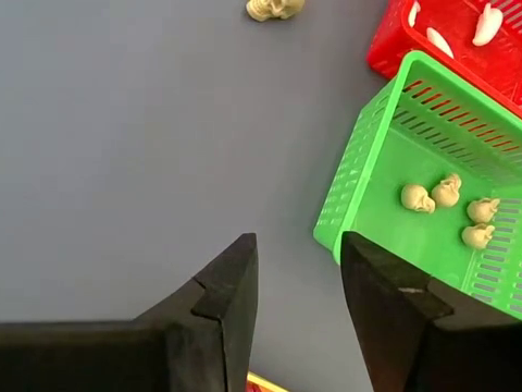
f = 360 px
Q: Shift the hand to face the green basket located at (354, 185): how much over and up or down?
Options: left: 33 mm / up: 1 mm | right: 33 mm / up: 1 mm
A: right: 33 mm / up: 1 mm
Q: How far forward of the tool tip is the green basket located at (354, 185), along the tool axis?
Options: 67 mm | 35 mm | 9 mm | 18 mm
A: 67 mm
